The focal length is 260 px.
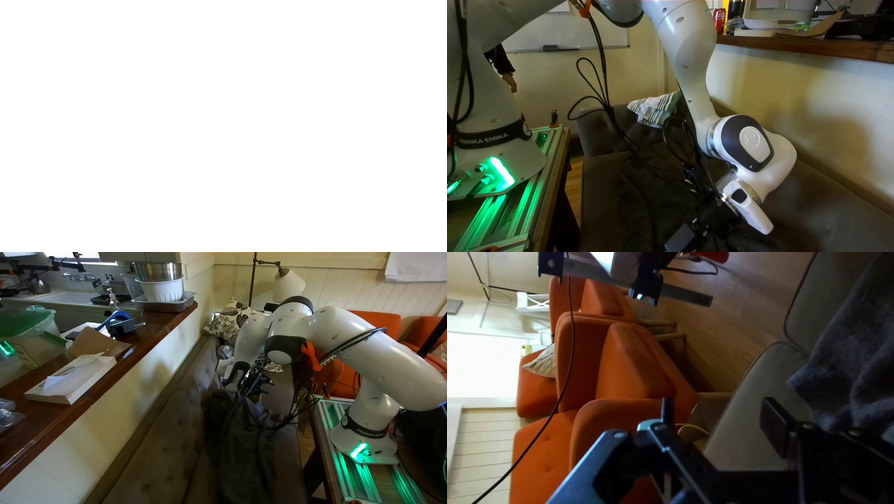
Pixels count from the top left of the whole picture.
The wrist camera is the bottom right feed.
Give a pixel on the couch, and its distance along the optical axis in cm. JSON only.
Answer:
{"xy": [766, 381], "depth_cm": 46.8}

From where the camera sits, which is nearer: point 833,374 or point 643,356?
point 833,374

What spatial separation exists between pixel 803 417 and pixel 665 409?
0.330 m

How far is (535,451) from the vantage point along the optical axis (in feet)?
3.860

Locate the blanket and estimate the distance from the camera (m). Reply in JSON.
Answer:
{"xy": [845, 367], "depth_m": 0.351}

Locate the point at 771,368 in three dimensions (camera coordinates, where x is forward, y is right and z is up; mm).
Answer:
(468, 183, 19)

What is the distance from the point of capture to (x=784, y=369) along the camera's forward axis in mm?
445

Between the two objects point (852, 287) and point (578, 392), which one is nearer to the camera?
point (852, 287)

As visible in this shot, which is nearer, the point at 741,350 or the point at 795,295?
the point at 795,295

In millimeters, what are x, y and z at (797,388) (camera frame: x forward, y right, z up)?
(407, 200, -14)

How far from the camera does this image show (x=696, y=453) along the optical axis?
0.315ft

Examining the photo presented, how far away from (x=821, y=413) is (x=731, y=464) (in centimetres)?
21.4

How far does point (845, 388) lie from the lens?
0.354 metres

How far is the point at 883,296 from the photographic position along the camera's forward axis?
0.987ft

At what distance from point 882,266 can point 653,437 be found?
0.352m

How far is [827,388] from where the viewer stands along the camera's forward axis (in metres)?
0.374

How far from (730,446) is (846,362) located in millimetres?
269

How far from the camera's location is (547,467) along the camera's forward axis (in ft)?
3.608

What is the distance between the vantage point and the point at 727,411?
1.793ft
